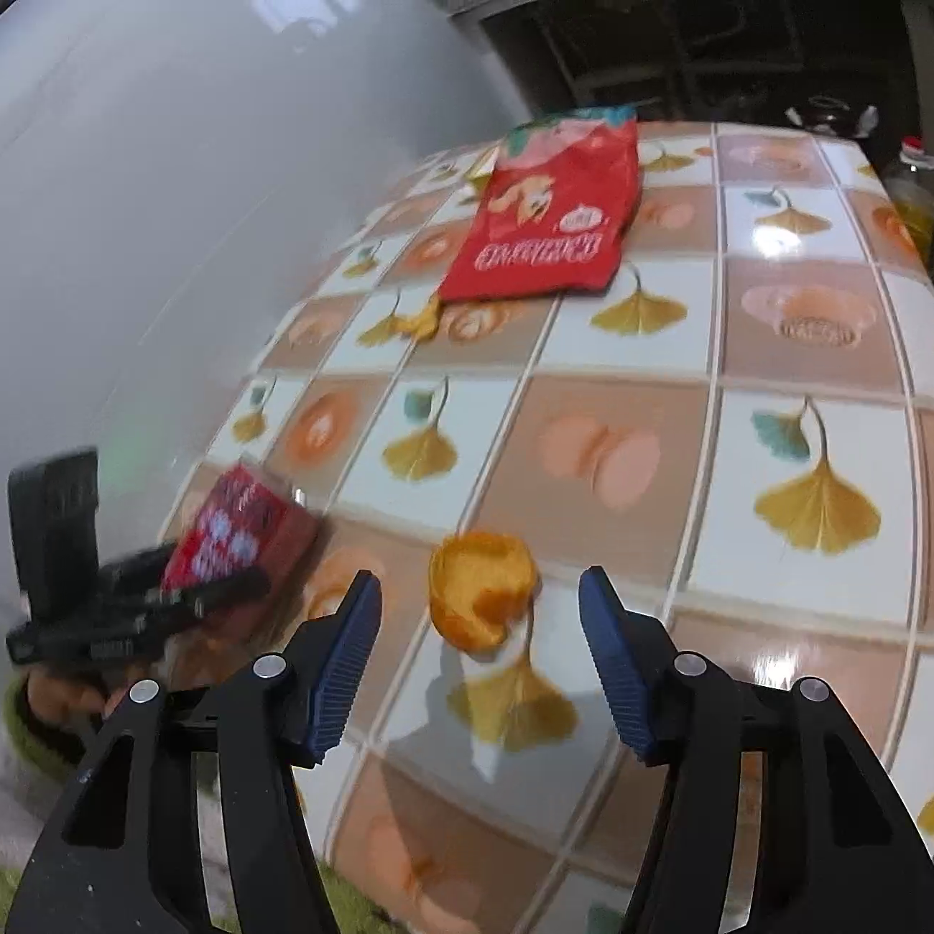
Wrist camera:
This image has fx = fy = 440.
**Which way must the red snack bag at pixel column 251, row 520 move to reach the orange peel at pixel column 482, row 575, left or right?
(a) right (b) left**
(a)

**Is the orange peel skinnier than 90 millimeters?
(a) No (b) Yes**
(b)

